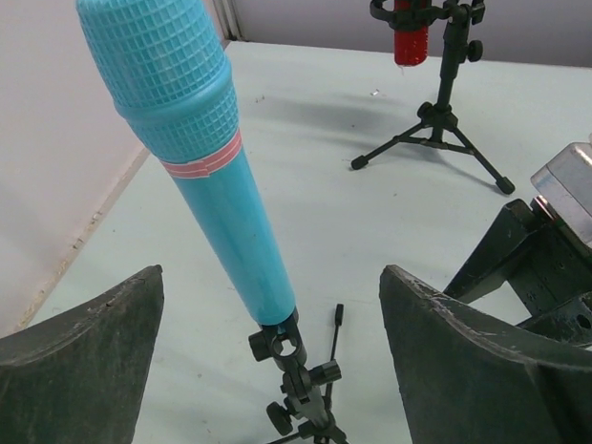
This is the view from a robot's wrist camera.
Relative to the camera, pixel (76, 226) sits at a depth of 581 mm.
Relative to the camera, pixel (573, 326) sits at a depth of 214 mm.
Relative to the camera, pixel (6, 190) sits at a depth of 471 mm.
Relative to the camera, pixel (42, 177) sits at a depth of 512 mm.
